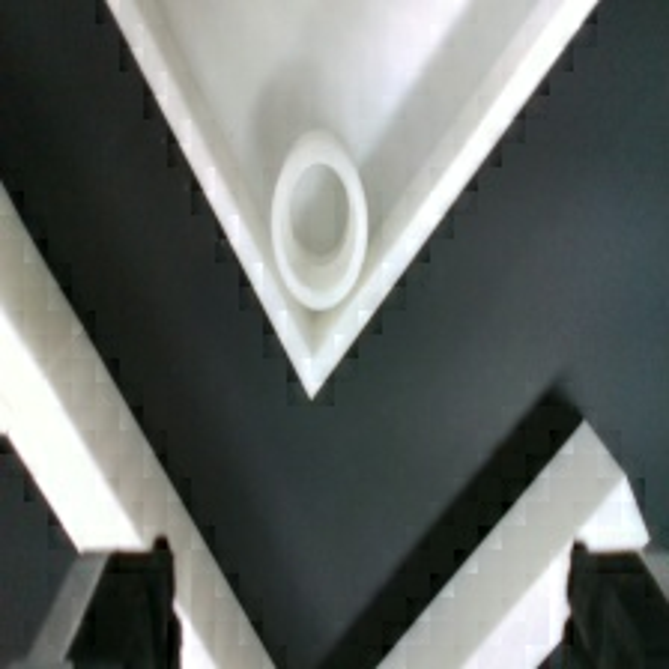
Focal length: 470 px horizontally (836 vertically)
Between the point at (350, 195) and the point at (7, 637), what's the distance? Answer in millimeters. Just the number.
195
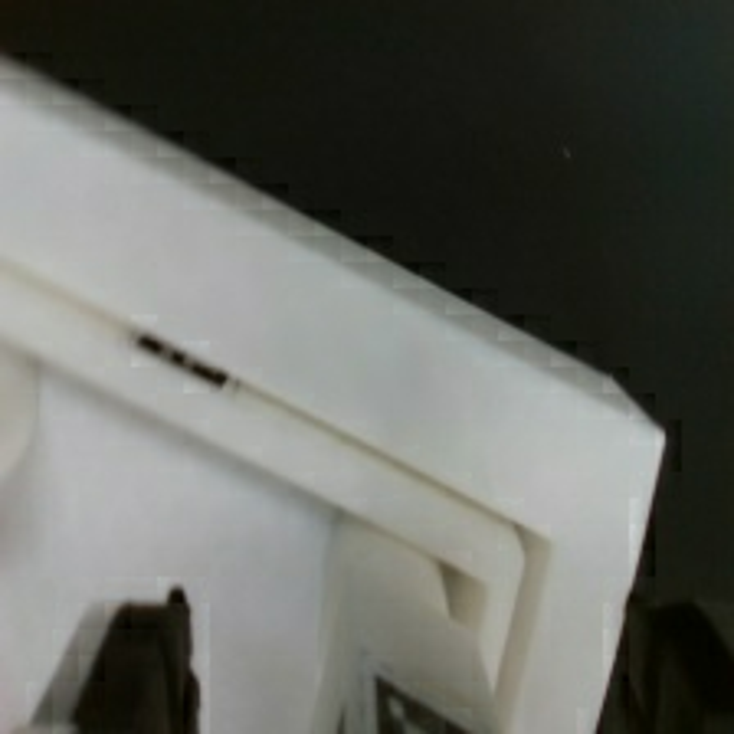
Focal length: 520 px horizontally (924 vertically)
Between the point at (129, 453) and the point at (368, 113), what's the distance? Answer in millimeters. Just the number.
83
